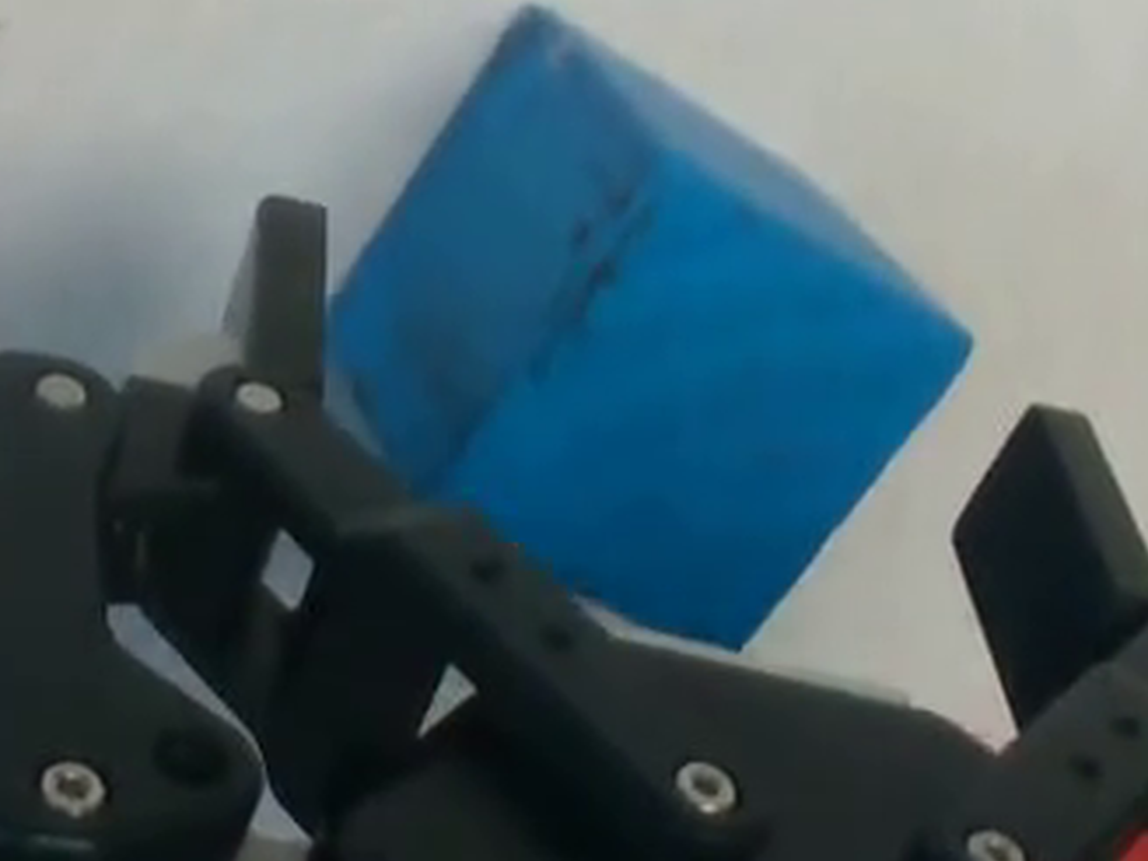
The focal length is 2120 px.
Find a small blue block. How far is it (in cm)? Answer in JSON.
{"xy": [610, 334], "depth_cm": 22.9}
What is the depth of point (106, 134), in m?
0.259
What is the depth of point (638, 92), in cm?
24.3
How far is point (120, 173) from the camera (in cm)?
26.1
